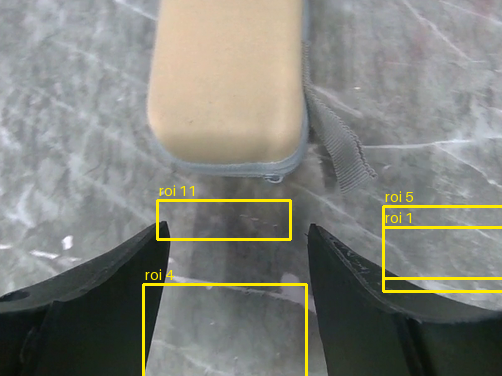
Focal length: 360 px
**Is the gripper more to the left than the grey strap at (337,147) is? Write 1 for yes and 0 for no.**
1

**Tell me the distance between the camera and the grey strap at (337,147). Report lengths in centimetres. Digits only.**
17.1

